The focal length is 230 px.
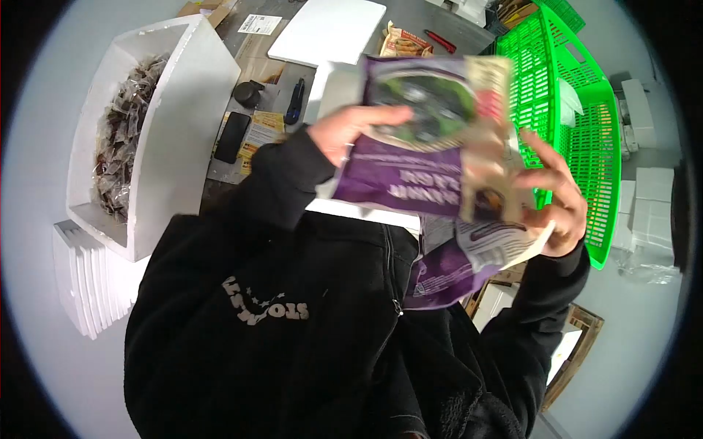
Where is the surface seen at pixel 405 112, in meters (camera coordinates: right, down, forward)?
(0.063, -0.109, 0.211)

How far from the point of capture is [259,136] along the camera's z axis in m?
0.616

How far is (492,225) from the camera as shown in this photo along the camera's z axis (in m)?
0.170

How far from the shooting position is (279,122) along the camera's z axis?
61.4 cm

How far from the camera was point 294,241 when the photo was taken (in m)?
0.321

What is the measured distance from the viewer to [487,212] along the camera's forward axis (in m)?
0.176

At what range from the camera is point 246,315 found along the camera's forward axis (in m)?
0.175

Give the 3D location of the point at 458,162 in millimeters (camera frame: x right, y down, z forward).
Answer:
(111, -53, 196)

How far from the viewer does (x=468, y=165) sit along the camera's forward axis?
0.191 meters

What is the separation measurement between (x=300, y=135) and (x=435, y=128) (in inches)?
5.81

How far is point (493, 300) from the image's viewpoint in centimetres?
122.8

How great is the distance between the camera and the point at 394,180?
0.227 metres

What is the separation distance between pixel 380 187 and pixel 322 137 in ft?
0.273

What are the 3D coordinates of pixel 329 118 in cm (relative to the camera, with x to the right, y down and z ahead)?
(-1.6, -10.7, 22.8)
